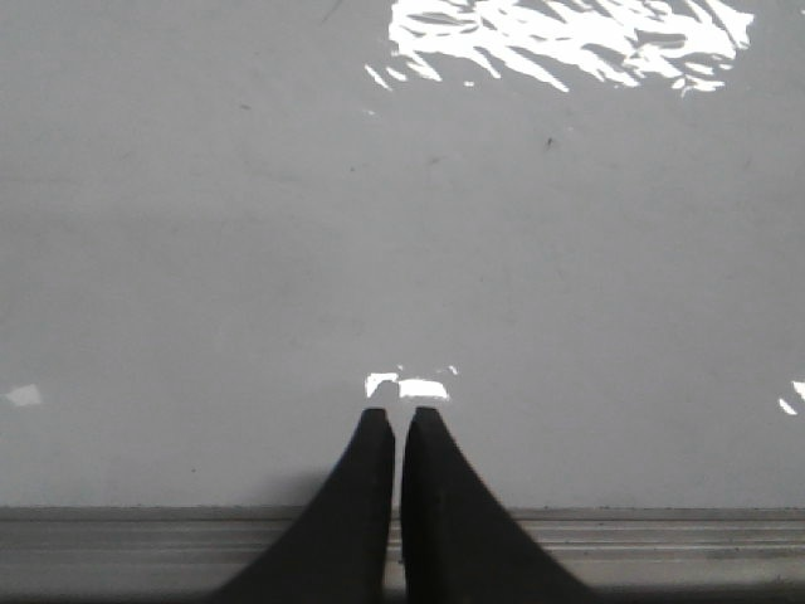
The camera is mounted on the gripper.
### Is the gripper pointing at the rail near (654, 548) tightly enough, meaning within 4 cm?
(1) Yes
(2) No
(2)

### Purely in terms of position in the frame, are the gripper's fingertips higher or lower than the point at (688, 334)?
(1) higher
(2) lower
(2)

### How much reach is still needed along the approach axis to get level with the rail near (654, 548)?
18 mm

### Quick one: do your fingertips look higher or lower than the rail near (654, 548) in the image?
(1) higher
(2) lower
(1)

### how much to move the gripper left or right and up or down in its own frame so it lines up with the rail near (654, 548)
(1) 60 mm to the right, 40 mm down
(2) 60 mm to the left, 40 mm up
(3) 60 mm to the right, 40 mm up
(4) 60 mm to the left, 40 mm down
(1)

